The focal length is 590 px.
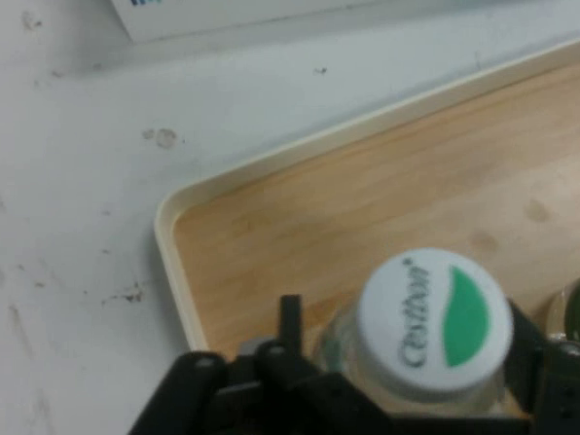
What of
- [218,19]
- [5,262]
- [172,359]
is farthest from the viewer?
[218,19]

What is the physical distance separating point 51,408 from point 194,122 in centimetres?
17.6

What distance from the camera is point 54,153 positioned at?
0.354 m

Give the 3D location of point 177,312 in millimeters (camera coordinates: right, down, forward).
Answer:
(-61, 52, 321)

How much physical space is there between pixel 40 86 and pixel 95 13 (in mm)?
60

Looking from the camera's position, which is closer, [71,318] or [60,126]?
[71,318]

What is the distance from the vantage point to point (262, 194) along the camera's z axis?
1.105 ft

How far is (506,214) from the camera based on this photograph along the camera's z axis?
0.325m

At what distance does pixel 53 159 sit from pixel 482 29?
10.68 inches

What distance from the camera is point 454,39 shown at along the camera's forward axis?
1.189ft

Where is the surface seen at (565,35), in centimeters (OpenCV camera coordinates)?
(16.7, -11.1, 35.9)

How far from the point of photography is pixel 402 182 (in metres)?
0.334

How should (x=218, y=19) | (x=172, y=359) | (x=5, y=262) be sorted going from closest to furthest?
(x=172, y=359), (x=5, y=262), (x=218, y=19)

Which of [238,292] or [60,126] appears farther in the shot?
[60,126]

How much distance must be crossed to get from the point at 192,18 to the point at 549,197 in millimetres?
233

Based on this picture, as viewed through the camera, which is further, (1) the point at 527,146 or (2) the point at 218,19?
(2) the point at 218,19

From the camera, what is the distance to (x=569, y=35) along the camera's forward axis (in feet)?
1.176

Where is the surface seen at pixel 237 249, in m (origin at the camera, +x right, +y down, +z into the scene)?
(-0.029, 0.018, 0.328)

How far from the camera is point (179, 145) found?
1.153ft

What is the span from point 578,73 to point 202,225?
23.7 centimetres

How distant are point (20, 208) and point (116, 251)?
64 mm

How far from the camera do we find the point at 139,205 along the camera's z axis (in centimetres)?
34.1

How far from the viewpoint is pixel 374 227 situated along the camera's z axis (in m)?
0.327
